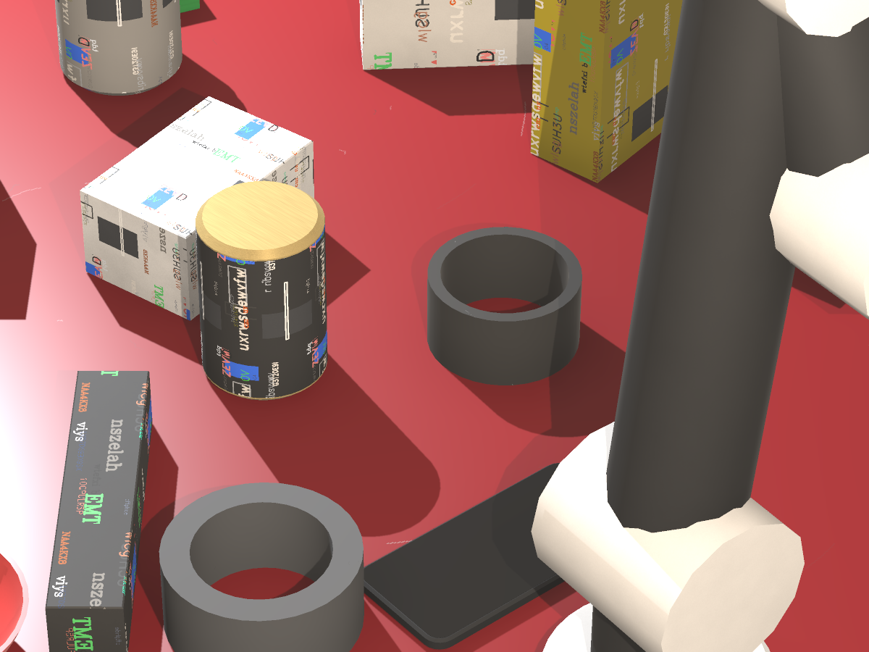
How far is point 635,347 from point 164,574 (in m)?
0.314

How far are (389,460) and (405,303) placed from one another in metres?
0.145

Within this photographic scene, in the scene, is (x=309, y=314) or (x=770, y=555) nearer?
(x=770, y=555)

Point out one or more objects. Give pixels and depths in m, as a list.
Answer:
- phone (466, 568): 1.745 m
- can (262, 290): 1.812 m

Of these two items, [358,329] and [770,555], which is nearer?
[770,555]

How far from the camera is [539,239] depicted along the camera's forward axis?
1911 mm

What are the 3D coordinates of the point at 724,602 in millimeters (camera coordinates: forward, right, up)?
(1560, 141, -135)

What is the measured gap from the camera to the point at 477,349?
1866 millimetres

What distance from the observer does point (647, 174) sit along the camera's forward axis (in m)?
2.045

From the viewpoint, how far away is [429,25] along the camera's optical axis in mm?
2117

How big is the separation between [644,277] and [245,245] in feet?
1.216

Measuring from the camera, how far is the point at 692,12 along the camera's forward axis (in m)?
1.410

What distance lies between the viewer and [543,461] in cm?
182.7

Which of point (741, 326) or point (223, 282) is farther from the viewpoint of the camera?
point (223, 282)

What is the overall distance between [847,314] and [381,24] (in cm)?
38.7

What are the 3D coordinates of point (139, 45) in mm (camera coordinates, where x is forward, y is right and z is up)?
(2083, -192, 182)

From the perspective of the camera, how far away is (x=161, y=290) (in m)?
1.925

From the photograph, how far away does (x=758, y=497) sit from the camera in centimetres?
180.4
